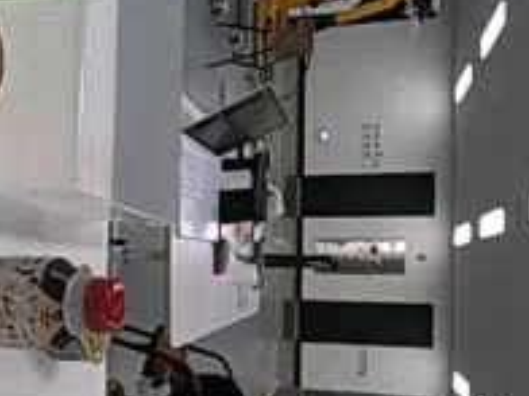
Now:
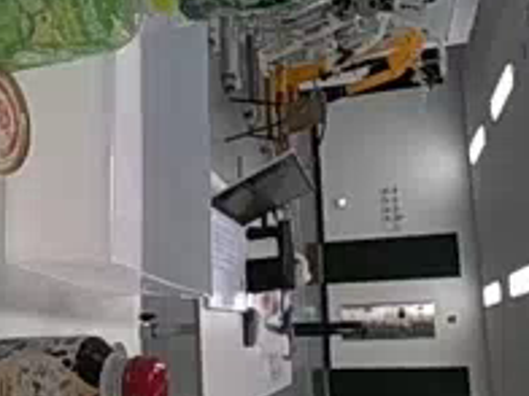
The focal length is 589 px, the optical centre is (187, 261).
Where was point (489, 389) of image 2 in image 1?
[451, 325]
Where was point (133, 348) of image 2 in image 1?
[99, 270]
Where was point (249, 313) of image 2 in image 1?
[220, 243]
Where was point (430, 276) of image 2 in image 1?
[404, 214]
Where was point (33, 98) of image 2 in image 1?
[6, 28]
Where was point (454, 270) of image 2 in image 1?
[428, 209]
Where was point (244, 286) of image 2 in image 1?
[216, 217]
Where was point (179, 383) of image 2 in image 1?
[145, 306]
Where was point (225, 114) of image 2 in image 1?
[211, 38]
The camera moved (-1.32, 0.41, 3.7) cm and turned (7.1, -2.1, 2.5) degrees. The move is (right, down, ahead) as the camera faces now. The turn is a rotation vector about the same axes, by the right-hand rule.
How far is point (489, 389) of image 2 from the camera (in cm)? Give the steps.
Same point in image 1: (451, 325)
Lens distortion: small
Corrected for the turn = (451, 325) rotated by (-7.1, 2.1, -2.5) degrees = (487, 389)
Disparity in x = 487 - 489 = -2 px, too small to triangulate
Depth ≈ 750.7 cm
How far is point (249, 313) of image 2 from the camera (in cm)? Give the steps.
Same point in image 1: (220, 243)
Lens distortion: small
Corrected for the turn = (220, 243) rotated by (-7.1, 2.1, -2.5) degrees = (243, 314)
Disparity in x = 243 - 249 = -6 px, too small to triangulate
Depth ≈ 165.9 cm
